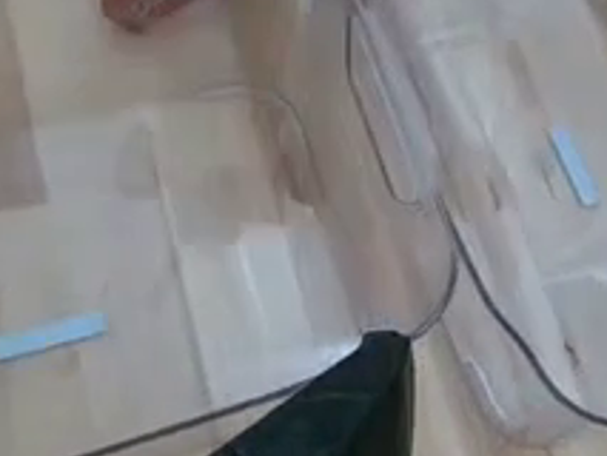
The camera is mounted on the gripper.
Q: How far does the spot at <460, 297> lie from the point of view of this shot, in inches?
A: Estimated at 15.1 inches.
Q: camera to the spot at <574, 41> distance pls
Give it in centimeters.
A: Maybe 43.5 centimeters.
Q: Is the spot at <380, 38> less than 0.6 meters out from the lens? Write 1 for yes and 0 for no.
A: 1
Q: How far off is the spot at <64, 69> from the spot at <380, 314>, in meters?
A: Around 0.172 meters, point to point.
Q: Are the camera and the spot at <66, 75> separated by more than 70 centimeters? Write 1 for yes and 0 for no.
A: 0
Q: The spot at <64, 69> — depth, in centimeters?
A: It's 41.8 centimeters away.
